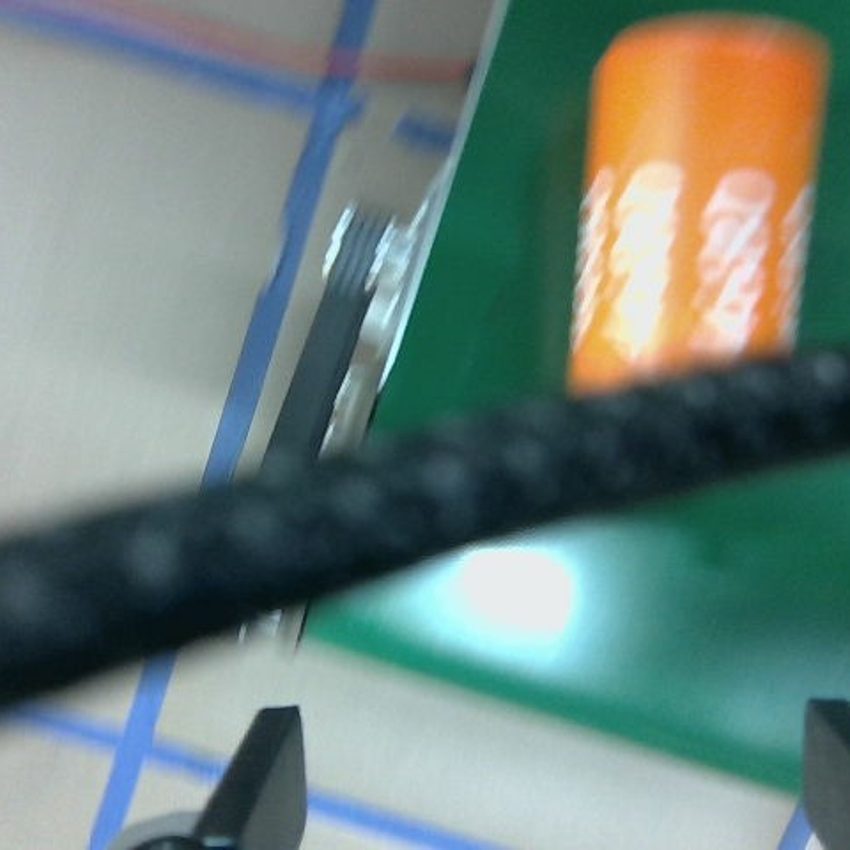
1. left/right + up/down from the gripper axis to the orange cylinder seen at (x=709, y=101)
0.035 meters right, then 0.124 meters up
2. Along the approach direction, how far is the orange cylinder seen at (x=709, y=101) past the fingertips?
0.026 meters
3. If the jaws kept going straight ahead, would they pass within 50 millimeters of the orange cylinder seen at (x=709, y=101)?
no
